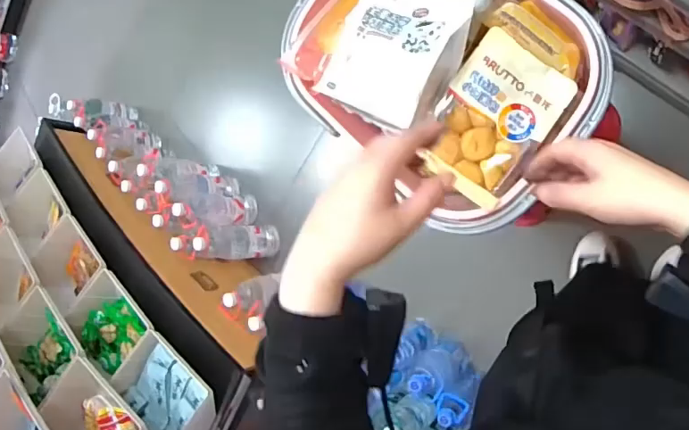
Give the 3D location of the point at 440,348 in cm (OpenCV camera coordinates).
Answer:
(22.6, 33.9, 134.8)

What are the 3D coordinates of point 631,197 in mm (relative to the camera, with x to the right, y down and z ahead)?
(182, -8, 317)

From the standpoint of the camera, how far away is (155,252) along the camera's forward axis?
4.770 feet

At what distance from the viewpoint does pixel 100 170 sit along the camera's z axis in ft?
5.410

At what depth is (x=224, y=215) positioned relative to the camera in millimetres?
1642

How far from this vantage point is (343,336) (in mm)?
364

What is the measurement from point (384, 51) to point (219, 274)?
1.131 meters

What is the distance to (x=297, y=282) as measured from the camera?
1.171 feet

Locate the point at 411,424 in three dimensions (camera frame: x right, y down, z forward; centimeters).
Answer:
(12.1, 46.7, 116.2)

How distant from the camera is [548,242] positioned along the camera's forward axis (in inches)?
52.03

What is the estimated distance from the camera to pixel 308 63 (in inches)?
27.78

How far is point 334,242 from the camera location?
0.352 metres

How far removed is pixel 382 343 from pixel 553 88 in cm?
35.1

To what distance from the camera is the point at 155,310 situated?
4.265 ft

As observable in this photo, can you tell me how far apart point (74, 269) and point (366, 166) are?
1464 mm
